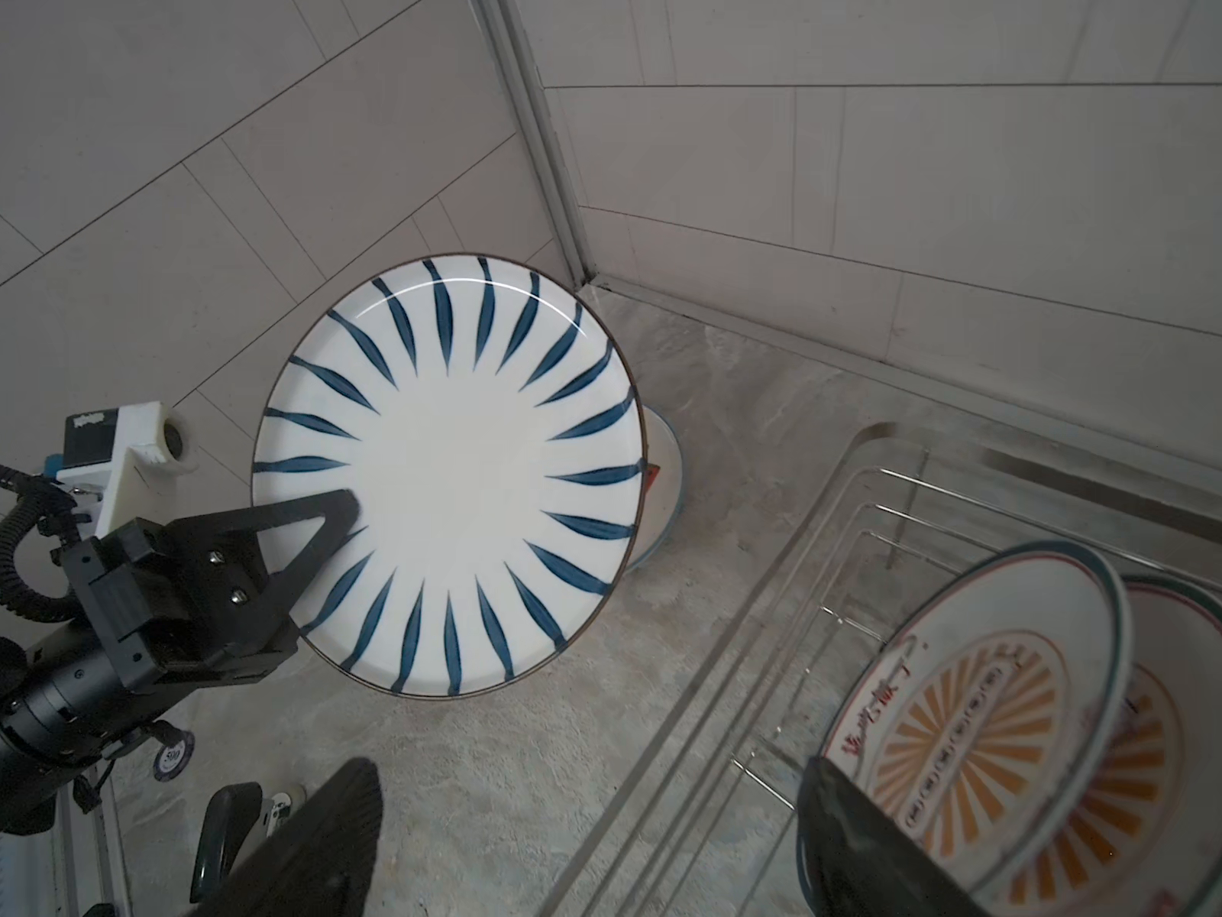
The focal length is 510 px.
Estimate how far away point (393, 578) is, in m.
0.26
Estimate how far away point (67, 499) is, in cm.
24.7
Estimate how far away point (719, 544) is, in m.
0.41
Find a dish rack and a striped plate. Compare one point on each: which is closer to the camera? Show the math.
Dish rack: pixel (701, 864), depth: about 30.4 cm
Striped plate: pixel (457, 396), depth: about 26.6 cm
Comparison: 26.6 < 30.4
Answer: striped plate
